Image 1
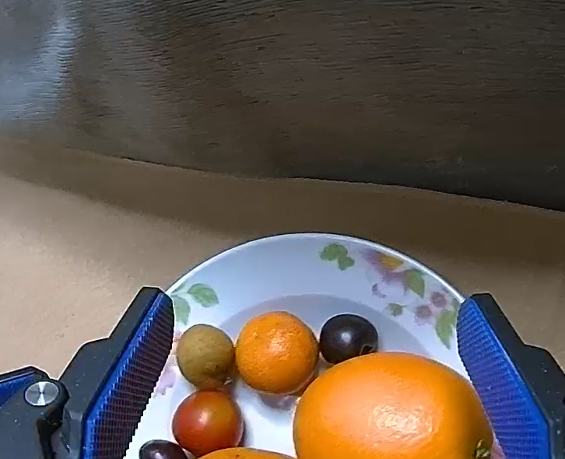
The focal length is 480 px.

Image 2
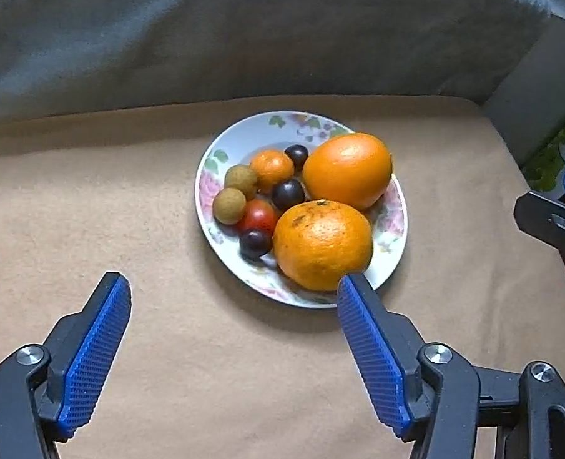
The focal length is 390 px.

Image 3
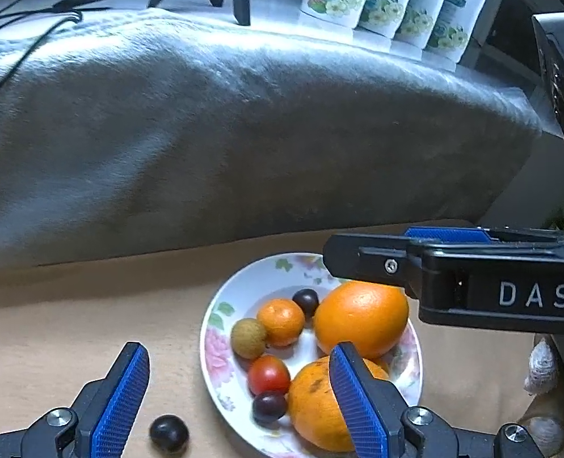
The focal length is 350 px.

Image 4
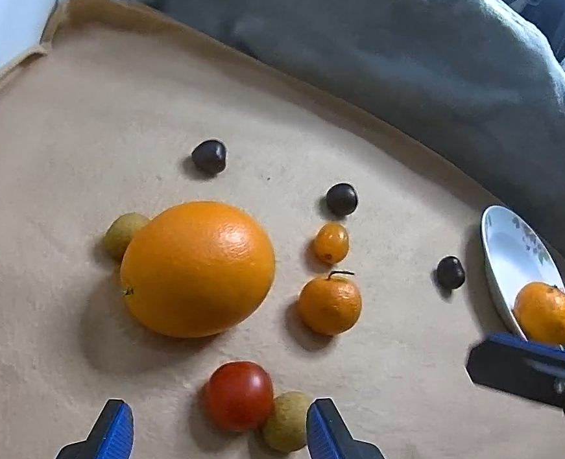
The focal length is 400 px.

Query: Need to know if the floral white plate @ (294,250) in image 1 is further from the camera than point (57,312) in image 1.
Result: no
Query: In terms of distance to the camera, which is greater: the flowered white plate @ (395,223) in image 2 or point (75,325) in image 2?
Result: flowered white plate @ (395,223) in image 2
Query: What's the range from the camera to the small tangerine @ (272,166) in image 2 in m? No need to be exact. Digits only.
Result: 0.31
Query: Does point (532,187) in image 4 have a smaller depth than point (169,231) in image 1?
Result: no
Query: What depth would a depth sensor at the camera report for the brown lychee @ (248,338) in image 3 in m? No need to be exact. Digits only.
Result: 0.23
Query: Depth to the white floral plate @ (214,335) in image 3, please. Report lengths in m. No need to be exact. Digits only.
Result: 0.24
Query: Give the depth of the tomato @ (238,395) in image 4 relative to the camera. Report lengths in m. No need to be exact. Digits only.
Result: 0.16
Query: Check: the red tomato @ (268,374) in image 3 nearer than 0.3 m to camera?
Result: yes
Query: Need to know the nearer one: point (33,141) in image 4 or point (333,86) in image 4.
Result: point (33,141) in image 4
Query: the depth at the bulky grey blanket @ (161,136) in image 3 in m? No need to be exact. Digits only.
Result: 0.21
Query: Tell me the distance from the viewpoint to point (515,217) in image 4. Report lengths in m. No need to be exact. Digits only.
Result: 0.40
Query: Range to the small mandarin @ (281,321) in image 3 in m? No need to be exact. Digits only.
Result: 0.25
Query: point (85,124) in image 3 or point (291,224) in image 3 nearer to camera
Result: point (85,124) in image 3
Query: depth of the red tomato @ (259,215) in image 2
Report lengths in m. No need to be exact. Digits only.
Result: 0.29
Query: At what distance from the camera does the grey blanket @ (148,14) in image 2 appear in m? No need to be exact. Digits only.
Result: 0.23
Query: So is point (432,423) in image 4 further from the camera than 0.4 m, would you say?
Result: no
